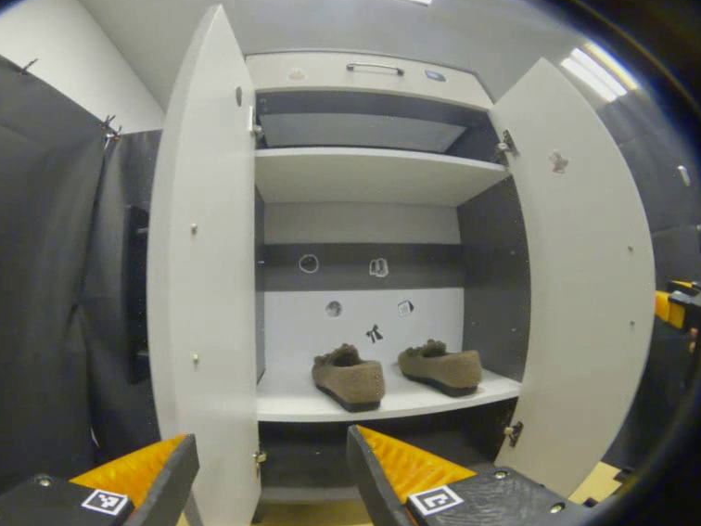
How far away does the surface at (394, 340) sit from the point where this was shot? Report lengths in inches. It's roughly 29.0 in from the lens.
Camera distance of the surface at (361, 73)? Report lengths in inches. Somewhere near 19.7 in.
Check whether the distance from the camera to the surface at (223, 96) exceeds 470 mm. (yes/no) No.
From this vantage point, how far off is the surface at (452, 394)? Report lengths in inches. 17.9 in or so.
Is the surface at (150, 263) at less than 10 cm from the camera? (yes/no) No.
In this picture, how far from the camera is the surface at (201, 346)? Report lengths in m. It's 0.191 m away.
